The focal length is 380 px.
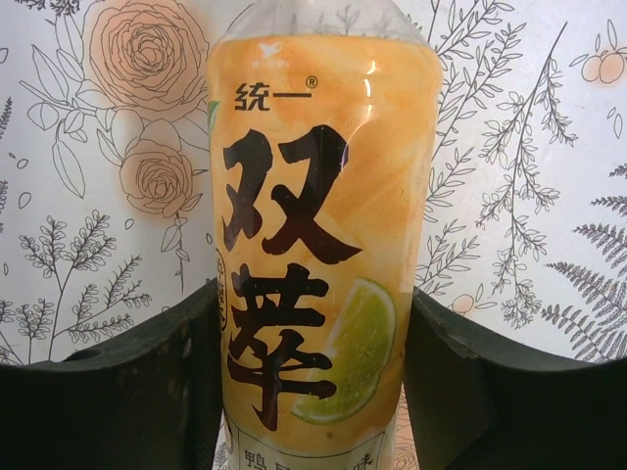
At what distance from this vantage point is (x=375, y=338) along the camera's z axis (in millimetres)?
98

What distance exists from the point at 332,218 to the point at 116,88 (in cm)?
9.4

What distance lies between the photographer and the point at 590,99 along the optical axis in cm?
14.4

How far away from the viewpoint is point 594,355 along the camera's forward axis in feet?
0.59

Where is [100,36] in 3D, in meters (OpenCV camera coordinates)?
(-0.068, -0.065, 0.124)

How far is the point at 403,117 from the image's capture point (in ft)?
0.28

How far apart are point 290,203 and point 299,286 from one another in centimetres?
2.0

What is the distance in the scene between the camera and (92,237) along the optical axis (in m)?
0.14

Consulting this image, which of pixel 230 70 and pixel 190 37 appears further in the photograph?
pixel 190 37

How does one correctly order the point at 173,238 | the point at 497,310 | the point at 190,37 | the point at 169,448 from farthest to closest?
the point at 497,310, the point at 173,238, the point at 190,37, the point at 169,448

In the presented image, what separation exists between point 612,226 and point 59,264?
0.740 ft

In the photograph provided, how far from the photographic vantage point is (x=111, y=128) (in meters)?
0.13

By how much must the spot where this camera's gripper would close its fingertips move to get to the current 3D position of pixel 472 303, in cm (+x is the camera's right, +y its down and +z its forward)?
(7.0, 1.1, 1.7)

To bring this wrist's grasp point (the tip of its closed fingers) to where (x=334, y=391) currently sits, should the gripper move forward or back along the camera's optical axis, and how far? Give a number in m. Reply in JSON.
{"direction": "back", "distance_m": 0.051}

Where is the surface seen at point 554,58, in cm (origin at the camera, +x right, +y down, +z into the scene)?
(8.9, -6.5, 13.8)

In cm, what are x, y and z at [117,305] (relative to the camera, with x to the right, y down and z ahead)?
(-7.7, 2.8, 15.3)

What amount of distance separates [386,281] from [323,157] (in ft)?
0.11

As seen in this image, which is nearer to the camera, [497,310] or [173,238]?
[173,238]

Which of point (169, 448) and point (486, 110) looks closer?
point (169, 448)

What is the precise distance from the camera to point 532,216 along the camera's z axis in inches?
6.16

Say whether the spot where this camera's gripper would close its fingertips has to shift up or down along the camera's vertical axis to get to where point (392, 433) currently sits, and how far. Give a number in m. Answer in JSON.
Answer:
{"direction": "down", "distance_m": 0.040}

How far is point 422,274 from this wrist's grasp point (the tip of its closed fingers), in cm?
4.7

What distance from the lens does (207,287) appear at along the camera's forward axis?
128 mm

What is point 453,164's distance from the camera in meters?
0.15

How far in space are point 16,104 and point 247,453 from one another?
13.5 cm

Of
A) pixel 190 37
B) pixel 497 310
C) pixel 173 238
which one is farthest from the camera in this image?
pixel 497 310
